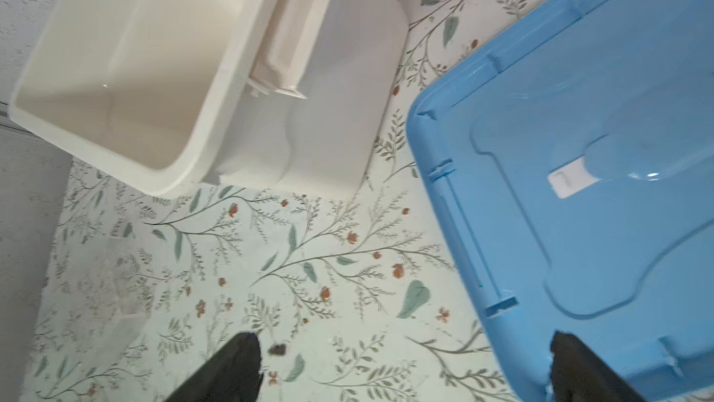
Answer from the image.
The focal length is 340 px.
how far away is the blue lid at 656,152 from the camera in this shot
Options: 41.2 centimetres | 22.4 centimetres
22.4 centimetres
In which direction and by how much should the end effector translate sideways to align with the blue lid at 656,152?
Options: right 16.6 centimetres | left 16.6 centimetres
right 16.6 centimetres
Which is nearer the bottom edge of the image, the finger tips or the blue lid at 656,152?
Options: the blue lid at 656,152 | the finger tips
the finger tips
